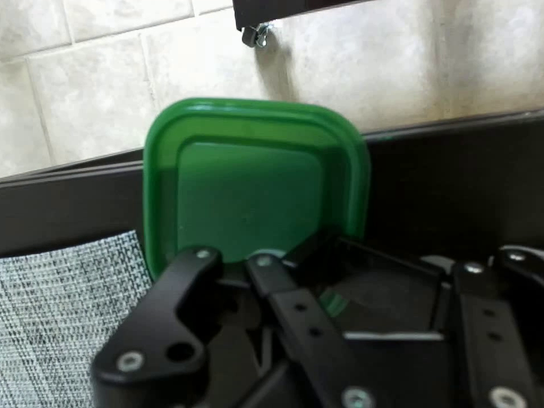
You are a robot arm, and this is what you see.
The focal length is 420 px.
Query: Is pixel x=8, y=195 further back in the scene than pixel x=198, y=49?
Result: Nope.
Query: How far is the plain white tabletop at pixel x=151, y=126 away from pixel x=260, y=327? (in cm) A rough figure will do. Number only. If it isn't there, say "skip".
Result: skip
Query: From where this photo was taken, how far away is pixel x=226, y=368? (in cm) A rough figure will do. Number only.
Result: 10
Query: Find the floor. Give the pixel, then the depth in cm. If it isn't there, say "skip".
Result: x=86, y=107, 98 centimeters
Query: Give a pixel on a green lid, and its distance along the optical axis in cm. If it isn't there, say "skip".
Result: x=250, y=192, 16 centimeters
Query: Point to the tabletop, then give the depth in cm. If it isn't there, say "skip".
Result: x=488, y=175, 15 centimeters
